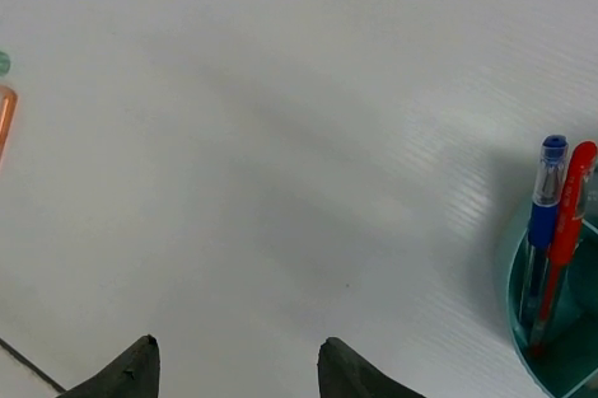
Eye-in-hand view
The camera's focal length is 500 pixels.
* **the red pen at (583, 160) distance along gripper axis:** 8.7 centimeters
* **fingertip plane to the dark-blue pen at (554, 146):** 8.4 centimeters
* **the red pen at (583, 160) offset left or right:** right by 14.2 centimeters
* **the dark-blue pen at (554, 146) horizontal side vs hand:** right
